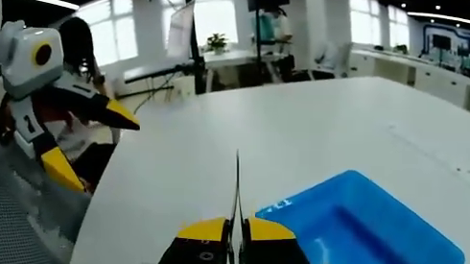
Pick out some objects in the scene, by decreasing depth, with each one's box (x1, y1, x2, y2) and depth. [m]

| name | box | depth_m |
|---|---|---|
| green potted plant | [205, 33, 227, 54] | 2.935 |
| white cabinet | [348, 52, 375, 78] | 2.654 |
| white desk | [204, 50, 285, 92] | 2.043 |

